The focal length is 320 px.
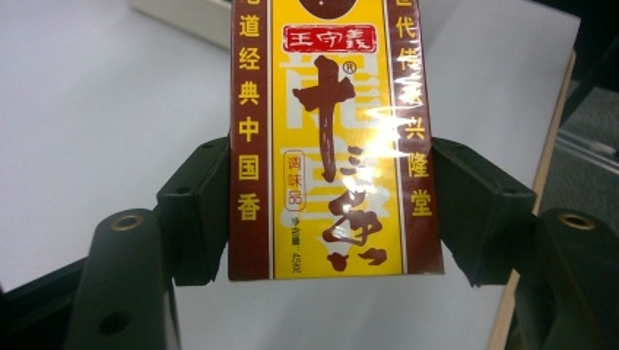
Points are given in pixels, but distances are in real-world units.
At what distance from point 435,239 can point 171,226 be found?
63 millimetres

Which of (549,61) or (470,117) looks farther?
(549,61)

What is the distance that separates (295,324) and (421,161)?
11.8 cm

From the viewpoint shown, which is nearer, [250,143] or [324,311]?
[250,143]

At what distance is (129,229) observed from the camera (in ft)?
0.21

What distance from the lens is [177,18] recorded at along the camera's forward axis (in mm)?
258

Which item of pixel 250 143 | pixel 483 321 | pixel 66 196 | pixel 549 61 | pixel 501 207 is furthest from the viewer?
pixel 549 61

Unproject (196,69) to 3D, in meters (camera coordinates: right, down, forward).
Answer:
(-0.091, -0.086, 0.256)

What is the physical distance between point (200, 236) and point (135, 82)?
0.750 feet

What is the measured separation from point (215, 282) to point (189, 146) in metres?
0.10

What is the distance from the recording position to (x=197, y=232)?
67 mm

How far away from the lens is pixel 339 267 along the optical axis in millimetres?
79

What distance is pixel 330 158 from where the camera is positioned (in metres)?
0.08

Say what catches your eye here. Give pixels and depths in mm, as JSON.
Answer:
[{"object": "box", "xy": [332, 139], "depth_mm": 84}]

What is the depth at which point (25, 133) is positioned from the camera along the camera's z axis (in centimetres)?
21.8

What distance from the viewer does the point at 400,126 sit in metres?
0.09

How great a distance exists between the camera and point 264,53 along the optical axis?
8.9 centimetres

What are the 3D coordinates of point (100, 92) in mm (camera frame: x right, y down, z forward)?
(-160, -63, 240)
